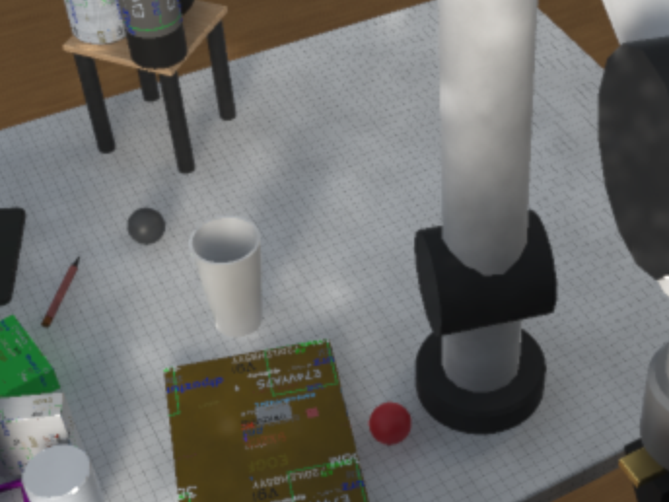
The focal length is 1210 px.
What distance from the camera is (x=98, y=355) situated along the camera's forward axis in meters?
1.239

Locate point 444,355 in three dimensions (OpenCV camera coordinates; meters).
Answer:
(0.103, 0.098, 1.134)

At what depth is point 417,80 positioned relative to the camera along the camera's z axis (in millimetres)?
1531

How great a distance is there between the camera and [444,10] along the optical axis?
0.875 metres

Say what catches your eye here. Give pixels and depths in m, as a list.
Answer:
- cylinder (63,489): 1.057 m
- book (265,464): 1.112 m
- ball (146,226): 1.319 m

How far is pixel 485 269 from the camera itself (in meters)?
1.013

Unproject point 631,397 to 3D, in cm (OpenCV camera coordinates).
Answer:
(28.8, 14.3, 115.2)

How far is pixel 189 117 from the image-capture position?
4.923 feet

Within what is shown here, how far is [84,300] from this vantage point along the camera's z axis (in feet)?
4.242

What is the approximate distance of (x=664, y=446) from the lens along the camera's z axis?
1.934 ft

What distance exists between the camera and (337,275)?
4.253 ft
